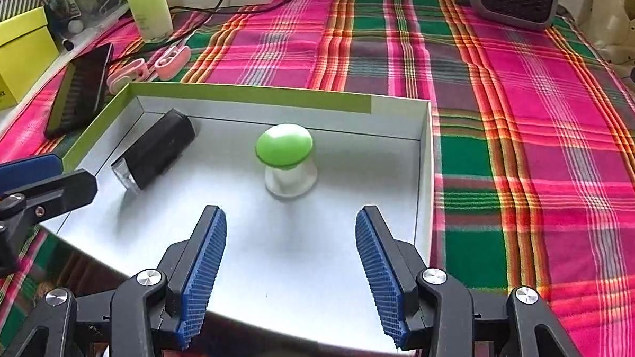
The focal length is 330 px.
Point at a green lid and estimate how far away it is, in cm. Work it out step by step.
Position in the image: (283, 146)
Edges: (256, 146), (312, 146)
Span in pixels = 312 - 256 = 56 px
Real span ≈ 3.3 cm
Distance from the camera = focal length × real span / span in pixels = 330 × 3.3 / 56 = 19.4 cm
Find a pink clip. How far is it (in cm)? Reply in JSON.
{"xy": [171, 62], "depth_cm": 31.2}
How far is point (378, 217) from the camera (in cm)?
10.6
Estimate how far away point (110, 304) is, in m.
0.064
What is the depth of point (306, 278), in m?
0.158
